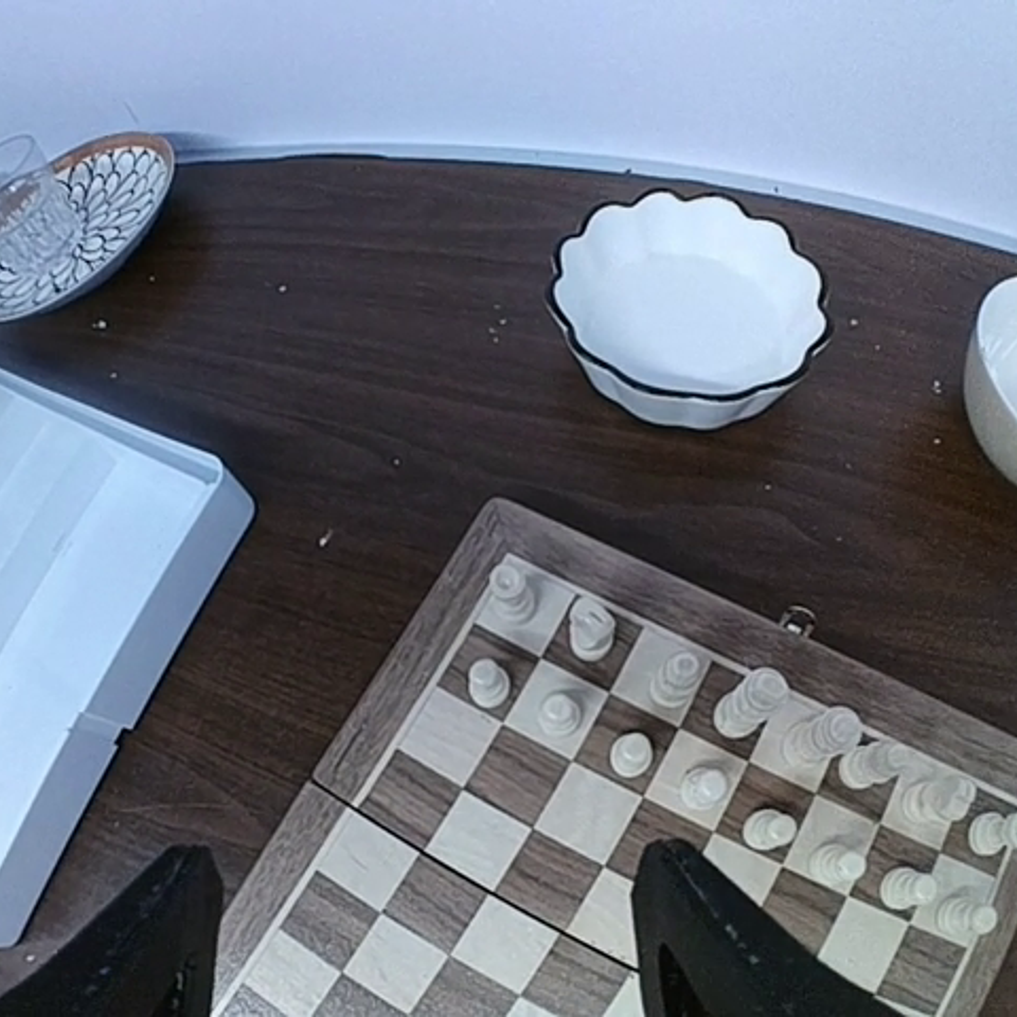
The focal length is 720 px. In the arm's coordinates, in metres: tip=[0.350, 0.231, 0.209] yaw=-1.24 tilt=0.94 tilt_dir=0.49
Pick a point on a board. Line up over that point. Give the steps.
Board: pixel (520, 810)
Where the gripper would land: (524, 872)
Error right in the image ≈ -0.001 m
Error up in the image ≈ 0.025 m
Image right, in the arm's axes = (cos(yaw), sin(yaw)) = (cos(-1.24), sin(-1.24)) = (0.325, -0.946)
Image up, in the arm's axes = (-sin(yaw), cos(yaw)) = (0.946, 0.325)
Move = error right * image right + error up * image up = -0.001 * (0.325, -0.946) + 0.025 * (0.946, 0.325) = (0.023, 0.009) m
Goal = tip + move = (0.350, 0.231) + (0.023, 0.009) = (0.373, 0.240) m
Distance to move = sqrt(0.023^2 + 0.009^2) = 0.025 m
Already lined up (within 0.02 m)? 0.025 >= 0.02, so no
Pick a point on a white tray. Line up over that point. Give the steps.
White tray: pixel (81, 530)
Where the gripper would land: (524, 872)
Error right in the image ≈ -0.236 m
Error up in the image ≈ 0.175 m
Image right, in the arm's axes = (cos(yaw), sin(yaw)) = (cos(-1.24), sin(-1.24)) = (0.325, -0.946)
Image up, in the arm's axes = (-sin(yaw), cos(yaw)) = (0.946, 0.325)
Move = error right * image right + error up * image up = -0.236 * (0.325, -0.946) + 0.175 * (0.946, 0.325) = (0.089, 0.280) m
Goal = tip + move = (0.350, 0.231) + (0.089, 0.280) = (0.439, 0.511) m
Distance to move = sqrt(0.089^2 + 0.280^2) = 0.294 m
Already lined up (within 0.02 m)? 0.294 >= 0.02, so no
